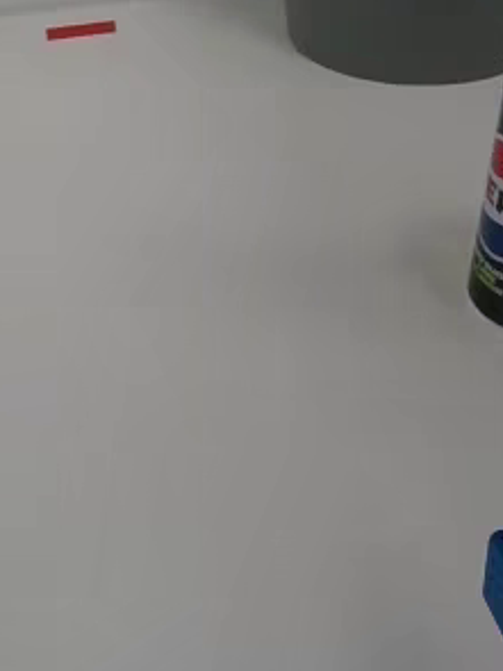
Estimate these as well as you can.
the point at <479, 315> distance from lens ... 361 mm
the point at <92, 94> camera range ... 513 mm
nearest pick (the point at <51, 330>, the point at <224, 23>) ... the point at <51, 330>
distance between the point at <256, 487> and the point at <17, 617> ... 85 mm
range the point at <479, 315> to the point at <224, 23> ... 317 mm
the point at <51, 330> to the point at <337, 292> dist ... 118 mm
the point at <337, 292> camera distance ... 374 mm
